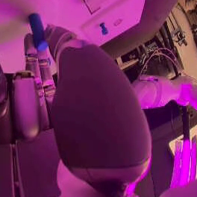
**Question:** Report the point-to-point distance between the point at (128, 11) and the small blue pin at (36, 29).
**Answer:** About 213 mm

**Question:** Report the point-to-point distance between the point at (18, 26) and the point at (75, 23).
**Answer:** About 105 mm

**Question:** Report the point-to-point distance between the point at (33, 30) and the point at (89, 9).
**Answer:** About 83 mm

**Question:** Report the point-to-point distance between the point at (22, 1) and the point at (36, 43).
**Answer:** About 49 mm

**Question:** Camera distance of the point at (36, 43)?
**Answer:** About 94 mm

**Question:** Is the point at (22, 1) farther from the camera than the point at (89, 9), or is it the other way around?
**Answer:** The point at (89, 9)

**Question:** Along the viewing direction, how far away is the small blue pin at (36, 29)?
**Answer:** About 90 mm

